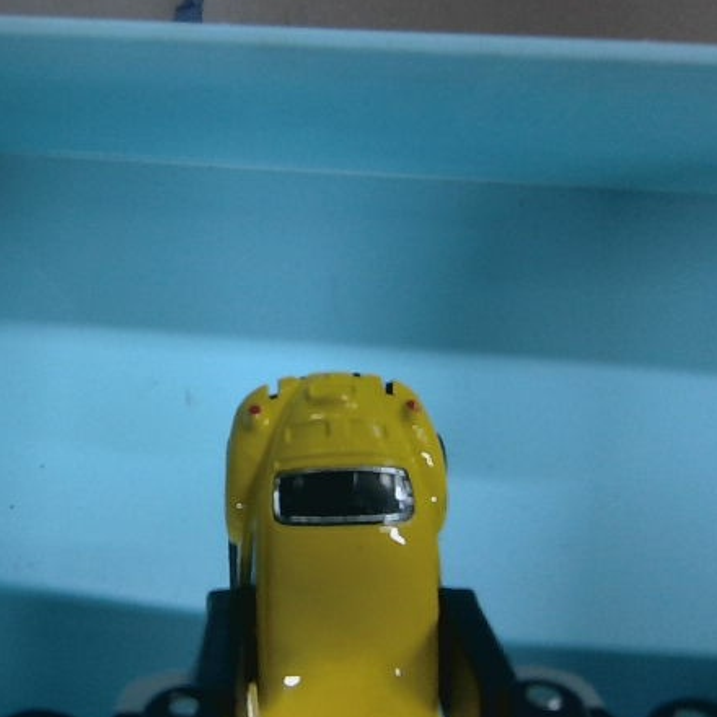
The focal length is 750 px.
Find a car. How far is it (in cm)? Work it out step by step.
Position in the image: (338, 489)
Edge pixels: (232, 563), (439, 562)
Apparent size = √((439 − 232)² + (563 − 562)²) = 207 px
Real size ≈ 4.2 cm
Distance = focal length × real size / apparent size = 750 × 4.2 / 207 = 15.2 cm
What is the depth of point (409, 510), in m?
0.143
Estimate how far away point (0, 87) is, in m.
0.201
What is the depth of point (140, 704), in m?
0.110
